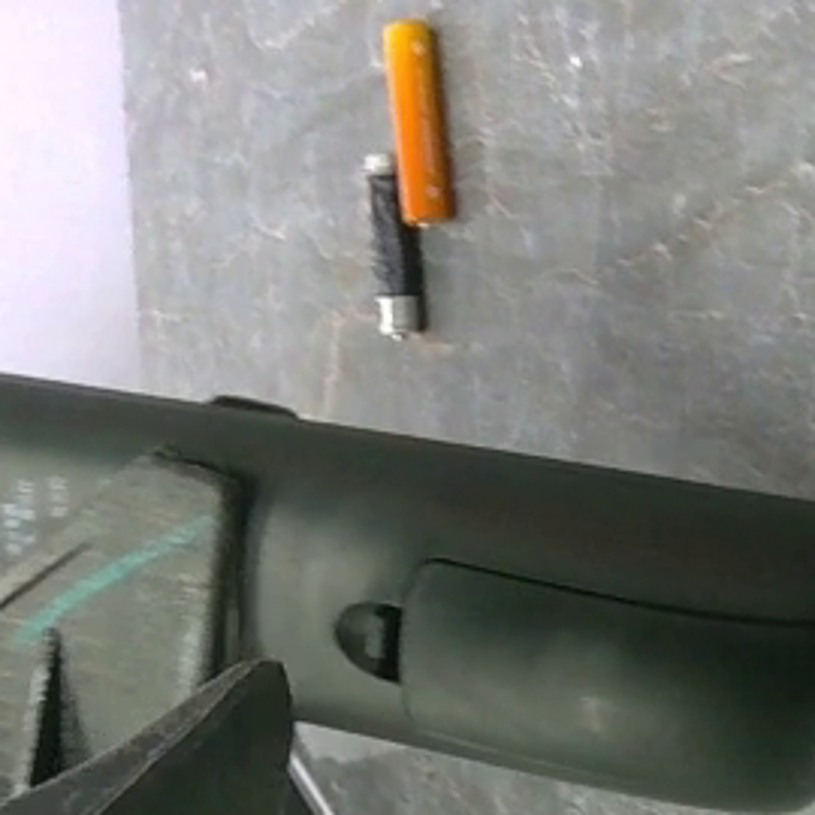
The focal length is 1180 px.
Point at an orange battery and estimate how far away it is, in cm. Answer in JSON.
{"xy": [412, 37], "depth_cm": 25.4}
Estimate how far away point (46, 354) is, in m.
0.610
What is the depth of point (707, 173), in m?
0.185
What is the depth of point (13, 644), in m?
0.172
